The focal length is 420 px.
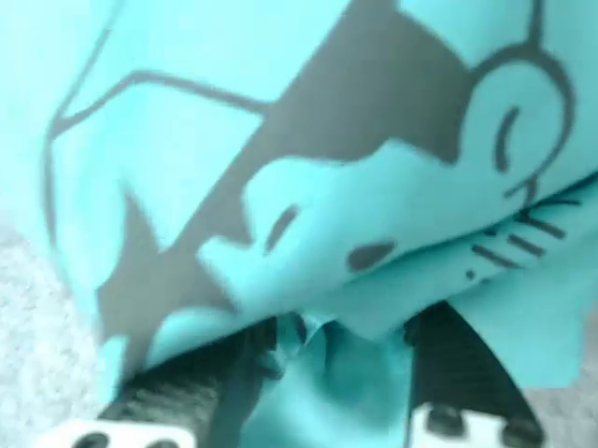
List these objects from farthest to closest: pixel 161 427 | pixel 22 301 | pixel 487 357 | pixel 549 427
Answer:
pixel 22 301, pixel 549 427, pixel 487 357, pixel 161 427

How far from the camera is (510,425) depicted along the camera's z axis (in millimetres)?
77

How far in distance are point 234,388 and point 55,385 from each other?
0.524ft

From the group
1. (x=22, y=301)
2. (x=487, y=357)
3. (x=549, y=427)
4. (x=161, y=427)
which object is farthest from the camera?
(x=22, y=301)

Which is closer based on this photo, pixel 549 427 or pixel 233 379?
pixel 233 379

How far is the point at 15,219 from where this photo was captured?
0.608ft

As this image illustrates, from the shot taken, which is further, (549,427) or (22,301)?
(22,301)

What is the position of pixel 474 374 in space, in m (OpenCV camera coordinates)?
(0.038, 0.032, 0.090)

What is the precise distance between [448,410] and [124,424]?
0.194ft

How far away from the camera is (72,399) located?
0.682ft

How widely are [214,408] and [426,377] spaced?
0.044 m

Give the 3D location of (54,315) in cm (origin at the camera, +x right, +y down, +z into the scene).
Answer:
(-11.2, 4.2, 19.6)

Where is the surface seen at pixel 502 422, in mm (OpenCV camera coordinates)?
(38, 36, 78)

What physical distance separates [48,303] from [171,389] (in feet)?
0.460

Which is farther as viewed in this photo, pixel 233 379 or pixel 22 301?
pixel 22 301

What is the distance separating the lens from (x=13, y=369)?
0.681ft

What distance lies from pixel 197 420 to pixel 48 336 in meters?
0.156

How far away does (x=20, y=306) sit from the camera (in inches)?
7.77

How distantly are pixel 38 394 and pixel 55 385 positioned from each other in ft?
0.039

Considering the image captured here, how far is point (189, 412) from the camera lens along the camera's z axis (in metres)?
0.081

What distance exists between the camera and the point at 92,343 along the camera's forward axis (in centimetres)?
19.7

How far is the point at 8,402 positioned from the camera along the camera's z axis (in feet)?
0.702

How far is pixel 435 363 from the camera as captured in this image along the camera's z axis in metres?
0.093
